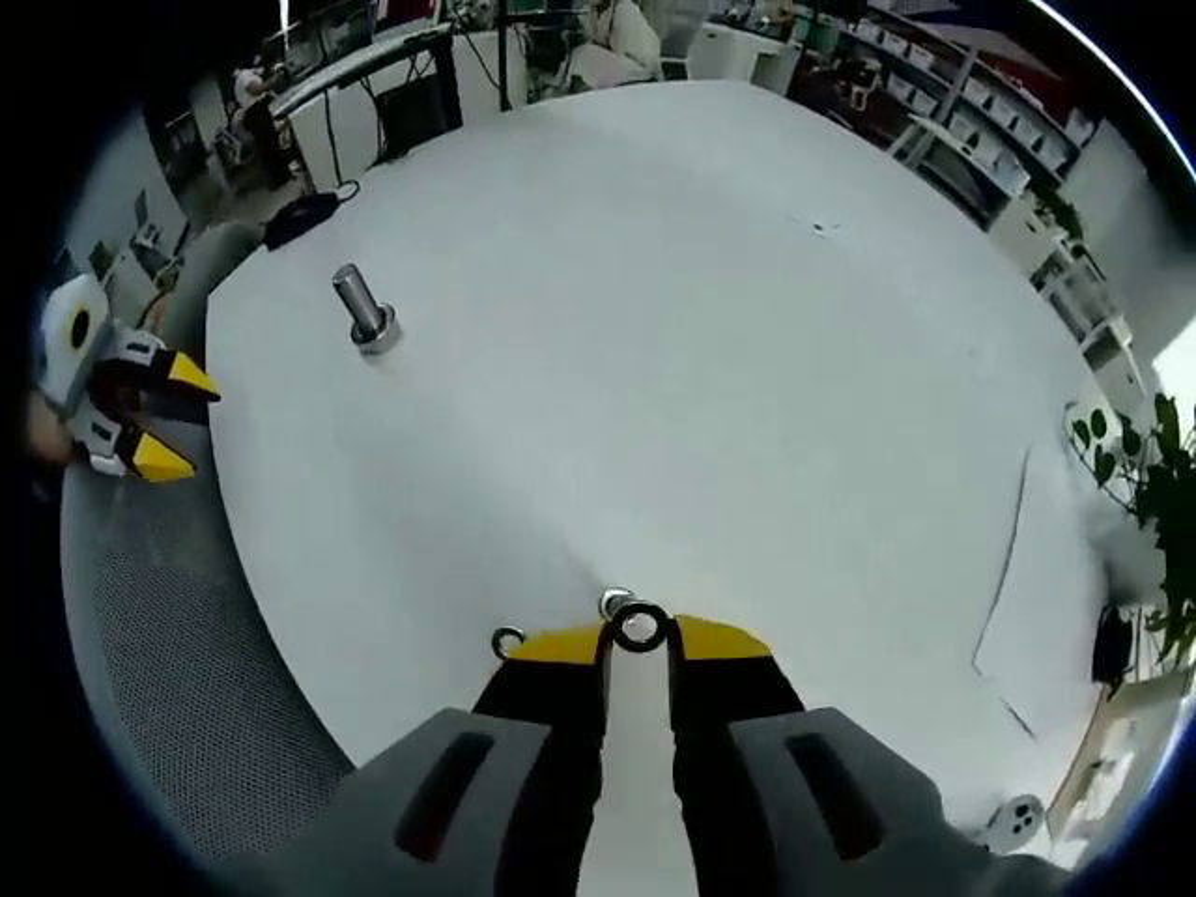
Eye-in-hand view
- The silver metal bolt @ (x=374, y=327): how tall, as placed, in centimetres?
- roughly 6.8 cm
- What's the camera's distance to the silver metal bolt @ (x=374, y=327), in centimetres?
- roughly 22.2 cm
